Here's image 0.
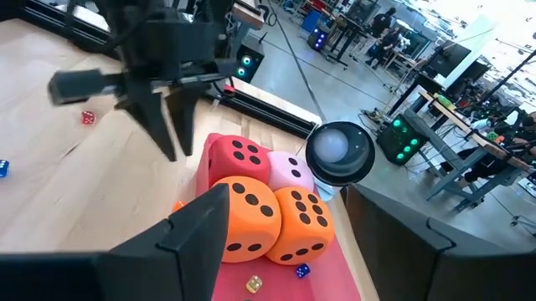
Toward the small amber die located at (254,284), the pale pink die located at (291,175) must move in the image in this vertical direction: down.
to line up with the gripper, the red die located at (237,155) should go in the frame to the right.
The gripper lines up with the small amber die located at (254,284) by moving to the left.
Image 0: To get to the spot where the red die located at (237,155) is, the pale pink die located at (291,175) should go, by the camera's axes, 0.077 m to the left, 0.029 m up and 0.029 m back.
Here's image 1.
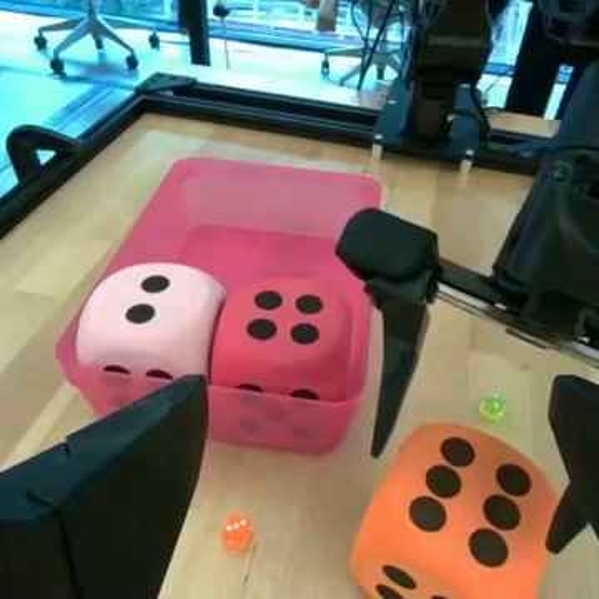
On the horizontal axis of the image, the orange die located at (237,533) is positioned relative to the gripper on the left.
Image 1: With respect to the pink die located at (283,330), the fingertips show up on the right side of the frame.
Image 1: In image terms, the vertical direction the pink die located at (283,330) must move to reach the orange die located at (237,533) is down.
